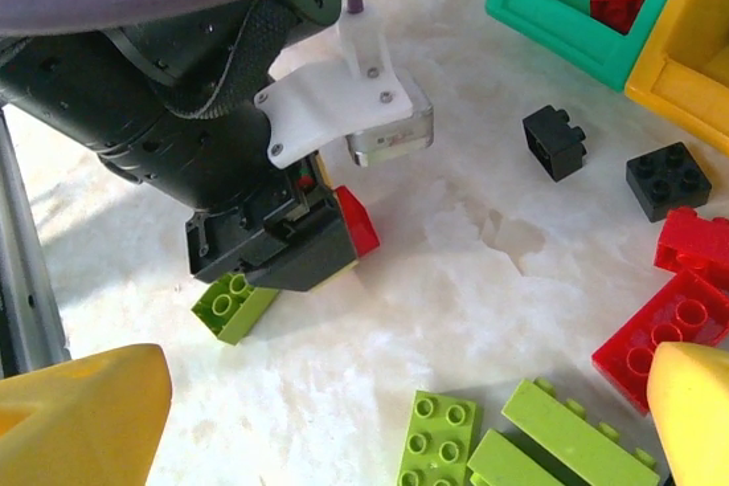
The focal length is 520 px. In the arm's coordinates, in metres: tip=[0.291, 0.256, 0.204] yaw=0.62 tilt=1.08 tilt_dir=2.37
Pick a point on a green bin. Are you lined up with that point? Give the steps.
Green bin: at (560, 29)
Spot straight below the gripper: (529, 458)
Error right in the image: about 0.052 m
Error up in the image: about 0.233 m
Image right, in the arm's axes = (cos(yaw), sin(yaw)) = (cos(0.62), sin(0.62)) = (0.814, 0.581)
Image up, in the arm's axes = (-sin(yaw), cos(yaw)) = (-0.581, 0.814)
Move = error right * image right + error up * image up = 0.052 * (0.814, 0.581) + 0.233 * (-0.581, 0.814) = (-0.093, 0.220) m
New position = tip + move = (0.291, 0.256) + (-0.093, 0.220) = (0.198, 0.476) m
Length of the move = sqrt((-0.093)^2 + 0.220^2) = 0.239 m
Lined up (within 0.02 m)? 0.239 >= 0.02, so no
